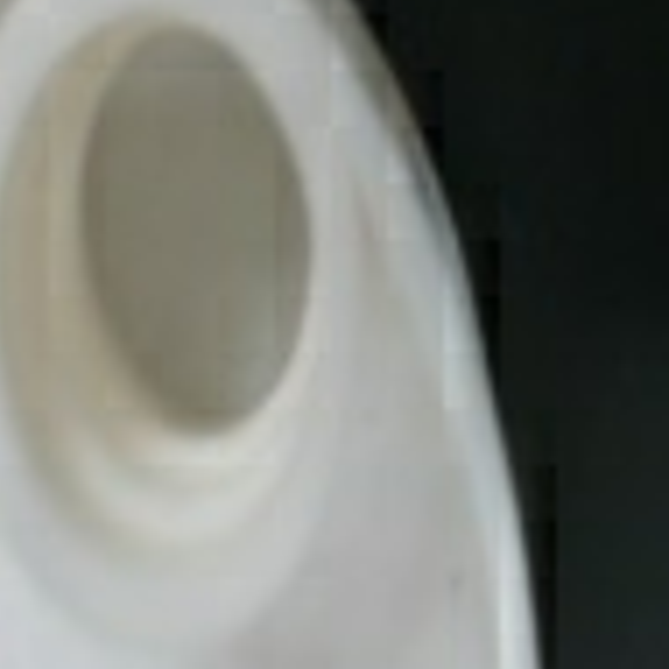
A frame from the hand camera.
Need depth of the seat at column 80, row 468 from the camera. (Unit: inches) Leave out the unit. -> 3.7
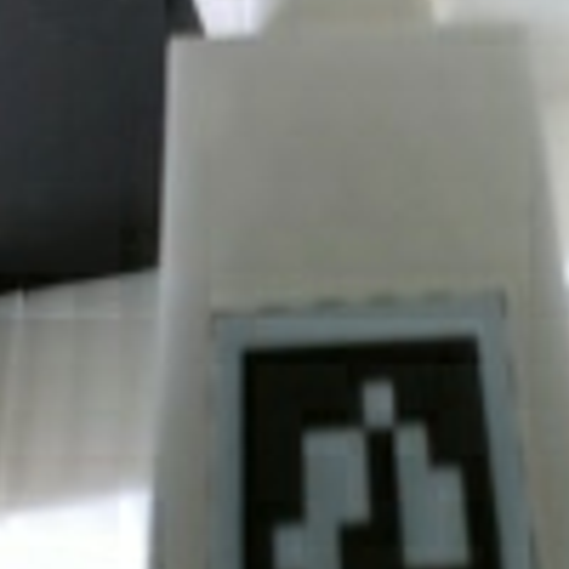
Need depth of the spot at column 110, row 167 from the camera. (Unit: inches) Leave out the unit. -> 6.8
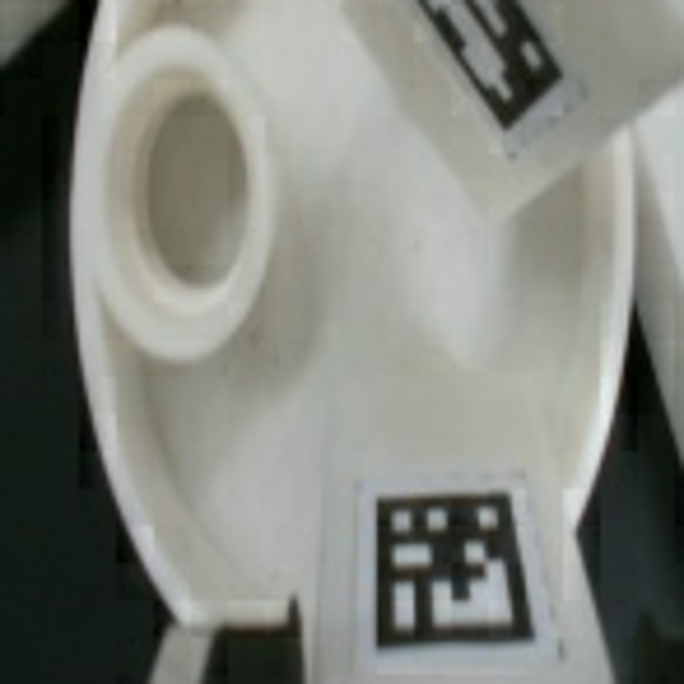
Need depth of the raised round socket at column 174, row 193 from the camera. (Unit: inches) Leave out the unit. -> 6.1
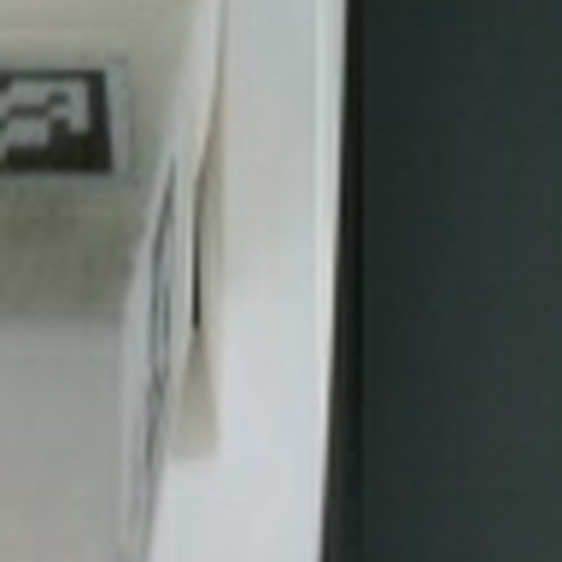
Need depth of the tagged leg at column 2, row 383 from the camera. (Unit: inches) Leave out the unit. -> 3.4
